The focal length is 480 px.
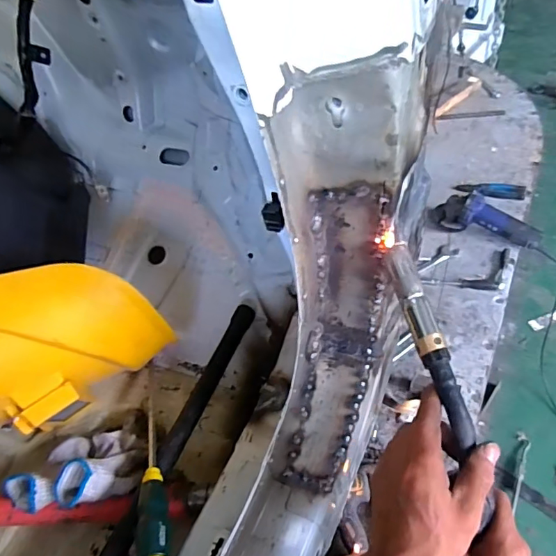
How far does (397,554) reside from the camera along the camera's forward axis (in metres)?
0.30

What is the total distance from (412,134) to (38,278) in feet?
1.43

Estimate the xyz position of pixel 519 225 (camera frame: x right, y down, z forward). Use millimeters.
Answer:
(637, -128, 1250)

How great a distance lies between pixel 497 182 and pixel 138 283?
47.06 inches

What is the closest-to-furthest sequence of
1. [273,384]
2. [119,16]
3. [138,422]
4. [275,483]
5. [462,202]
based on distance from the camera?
1. [275,483]
2. [273,384]
3. [138,422]
4. [119,16]
5. [462,202]

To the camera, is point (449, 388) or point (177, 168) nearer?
point (449, 388)

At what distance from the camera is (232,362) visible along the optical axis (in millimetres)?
706

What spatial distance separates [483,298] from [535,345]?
25.39 inches

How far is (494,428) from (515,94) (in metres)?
1.23

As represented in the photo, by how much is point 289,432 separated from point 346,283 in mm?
164

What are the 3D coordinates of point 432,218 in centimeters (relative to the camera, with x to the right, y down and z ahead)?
(45.2, -16.0, 140.5)

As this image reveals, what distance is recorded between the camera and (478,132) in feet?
5.59

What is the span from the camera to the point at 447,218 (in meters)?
1.38

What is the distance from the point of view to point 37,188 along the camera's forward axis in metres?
0.83

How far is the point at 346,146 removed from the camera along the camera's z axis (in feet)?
1.28

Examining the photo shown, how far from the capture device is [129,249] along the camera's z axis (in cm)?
86.3

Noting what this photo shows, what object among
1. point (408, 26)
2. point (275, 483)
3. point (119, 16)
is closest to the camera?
point (408, 26)

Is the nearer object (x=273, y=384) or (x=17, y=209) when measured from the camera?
(x=273, y=384)

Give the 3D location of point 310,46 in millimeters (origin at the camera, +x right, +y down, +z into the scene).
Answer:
(23, -142, 341)

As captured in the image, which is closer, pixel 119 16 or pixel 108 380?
pixel 108 380

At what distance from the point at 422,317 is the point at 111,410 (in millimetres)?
499

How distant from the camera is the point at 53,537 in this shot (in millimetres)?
586

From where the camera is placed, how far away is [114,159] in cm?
92.7
